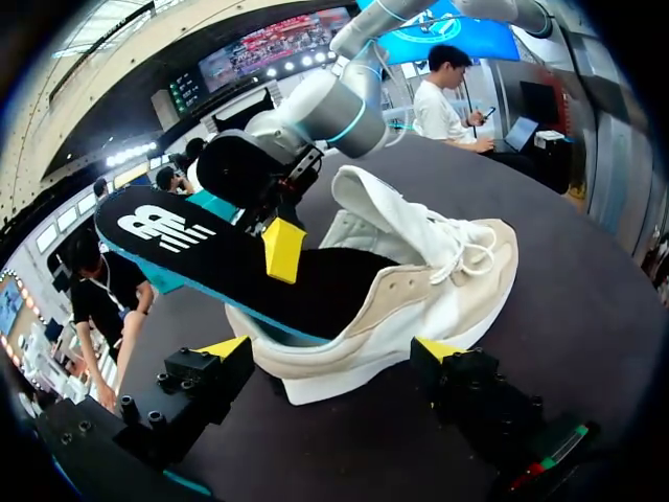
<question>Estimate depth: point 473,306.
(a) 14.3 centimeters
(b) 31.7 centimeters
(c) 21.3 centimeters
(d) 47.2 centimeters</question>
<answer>a</answer>
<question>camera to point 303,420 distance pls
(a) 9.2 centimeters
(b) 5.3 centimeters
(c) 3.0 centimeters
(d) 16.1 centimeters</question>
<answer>d</answer>
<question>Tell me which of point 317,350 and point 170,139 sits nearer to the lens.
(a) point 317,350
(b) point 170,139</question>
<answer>a</answer>
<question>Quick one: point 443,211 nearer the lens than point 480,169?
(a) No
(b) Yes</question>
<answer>b</answer>
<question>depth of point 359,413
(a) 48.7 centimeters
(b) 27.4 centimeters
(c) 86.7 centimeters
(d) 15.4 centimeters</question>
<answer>d</answer>
